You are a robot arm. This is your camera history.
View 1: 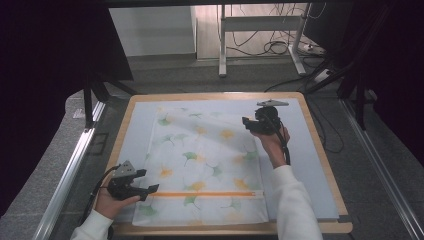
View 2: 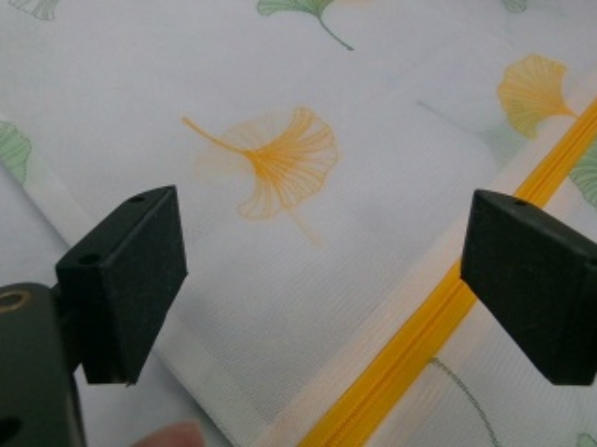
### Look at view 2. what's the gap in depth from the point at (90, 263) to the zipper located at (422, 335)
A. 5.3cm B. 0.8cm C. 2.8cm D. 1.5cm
A

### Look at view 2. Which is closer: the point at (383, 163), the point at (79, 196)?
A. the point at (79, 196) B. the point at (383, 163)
A

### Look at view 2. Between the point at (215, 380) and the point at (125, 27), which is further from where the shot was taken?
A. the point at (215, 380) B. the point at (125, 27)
B

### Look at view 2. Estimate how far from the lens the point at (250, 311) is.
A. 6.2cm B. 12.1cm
B

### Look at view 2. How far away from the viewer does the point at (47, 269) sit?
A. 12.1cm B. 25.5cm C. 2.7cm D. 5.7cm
A

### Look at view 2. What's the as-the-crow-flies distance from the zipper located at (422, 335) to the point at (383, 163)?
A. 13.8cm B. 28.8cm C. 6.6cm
C

